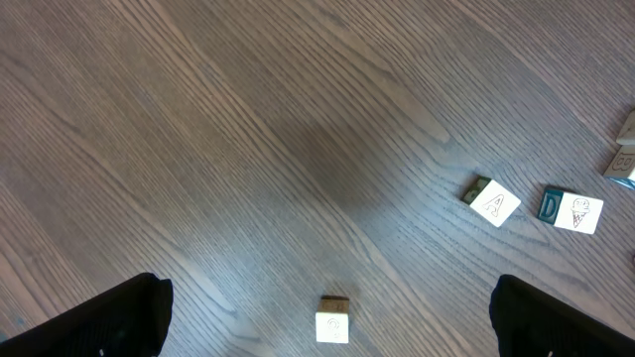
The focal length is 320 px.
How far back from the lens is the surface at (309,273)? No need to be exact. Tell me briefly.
The camera is separated from the surface at (309,273) by 33 centimetres.
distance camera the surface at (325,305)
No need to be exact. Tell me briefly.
The surface at (325,305) lies at roughly 32 centimetres from the camera.
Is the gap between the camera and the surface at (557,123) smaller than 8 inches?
No
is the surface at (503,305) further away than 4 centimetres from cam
Yes
